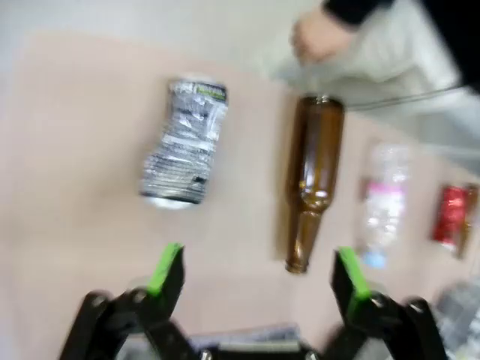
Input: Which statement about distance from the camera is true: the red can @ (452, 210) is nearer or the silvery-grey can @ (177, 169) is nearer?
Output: the silvery-grey can is nearer
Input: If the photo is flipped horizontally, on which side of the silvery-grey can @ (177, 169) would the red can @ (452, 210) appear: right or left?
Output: left
